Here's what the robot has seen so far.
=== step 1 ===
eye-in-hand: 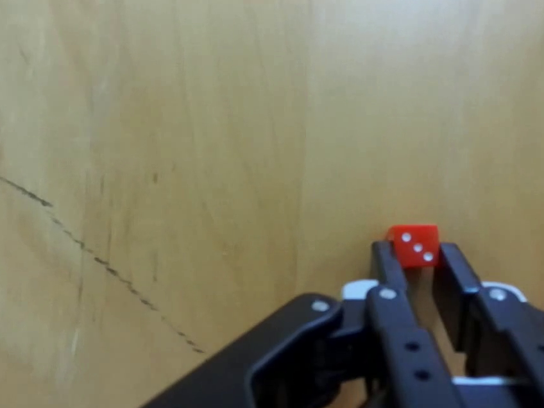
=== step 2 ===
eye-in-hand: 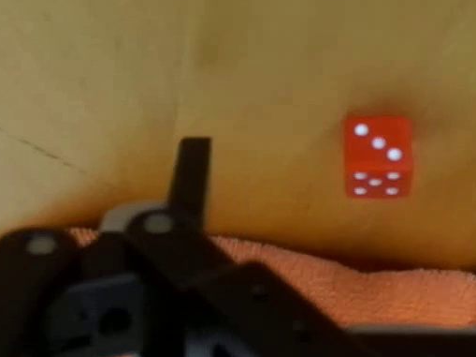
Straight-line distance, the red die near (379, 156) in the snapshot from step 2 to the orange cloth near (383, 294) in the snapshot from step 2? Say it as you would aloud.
Three inches.
